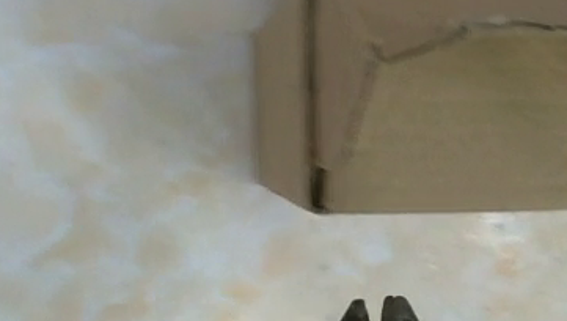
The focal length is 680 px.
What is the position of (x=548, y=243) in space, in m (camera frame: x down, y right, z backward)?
(0.033, 0.106, -0.257)

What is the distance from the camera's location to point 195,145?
235 mm

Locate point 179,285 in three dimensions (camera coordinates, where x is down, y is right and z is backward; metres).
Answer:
(0.043, -0.034, -0.236)

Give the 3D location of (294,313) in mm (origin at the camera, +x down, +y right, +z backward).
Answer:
(55, 5, -243)

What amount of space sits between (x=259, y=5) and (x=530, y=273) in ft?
0.471

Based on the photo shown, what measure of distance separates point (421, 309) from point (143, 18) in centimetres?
14.1

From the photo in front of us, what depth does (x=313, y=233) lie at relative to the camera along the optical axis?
0.796ft

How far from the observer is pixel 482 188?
0.482ft

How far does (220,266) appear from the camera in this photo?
23.8 centimetres

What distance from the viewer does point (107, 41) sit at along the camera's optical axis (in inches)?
9.03

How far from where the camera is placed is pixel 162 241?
235mm

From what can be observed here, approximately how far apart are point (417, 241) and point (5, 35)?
152 millimetres

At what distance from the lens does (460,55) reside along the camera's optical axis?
0.131 meters

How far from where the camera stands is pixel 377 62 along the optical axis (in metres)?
0.129

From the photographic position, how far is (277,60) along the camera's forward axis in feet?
0.695
